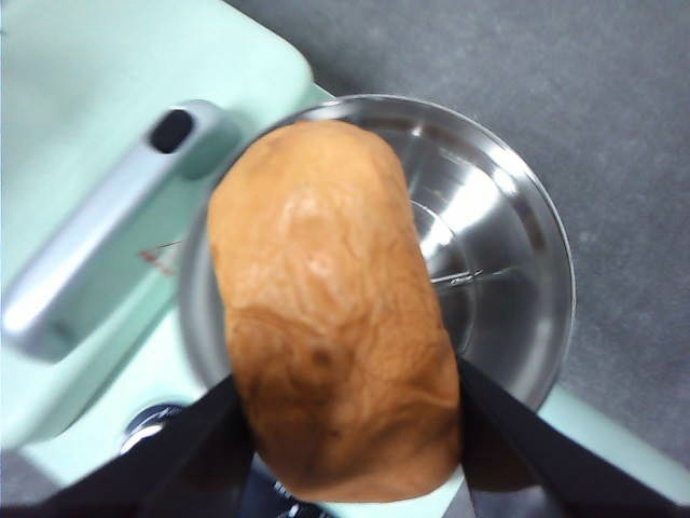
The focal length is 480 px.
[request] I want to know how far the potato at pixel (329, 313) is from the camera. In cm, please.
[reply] 9.3
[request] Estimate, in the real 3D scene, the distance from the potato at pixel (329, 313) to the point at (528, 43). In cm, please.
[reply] 36.3
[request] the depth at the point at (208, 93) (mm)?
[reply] 261
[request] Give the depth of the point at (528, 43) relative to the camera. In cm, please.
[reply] 37.8
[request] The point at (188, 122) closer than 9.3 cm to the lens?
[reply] No.
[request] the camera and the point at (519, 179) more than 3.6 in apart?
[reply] Yes.
